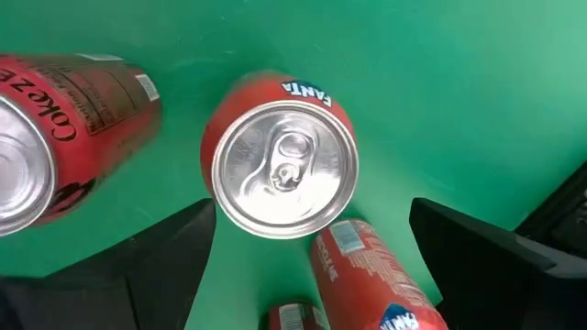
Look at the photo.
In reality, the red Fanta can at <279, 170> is 6 cm wide.
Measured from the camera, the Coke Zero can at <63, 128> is 10 cm away.
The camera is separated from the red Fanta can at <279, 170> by 11 cm.
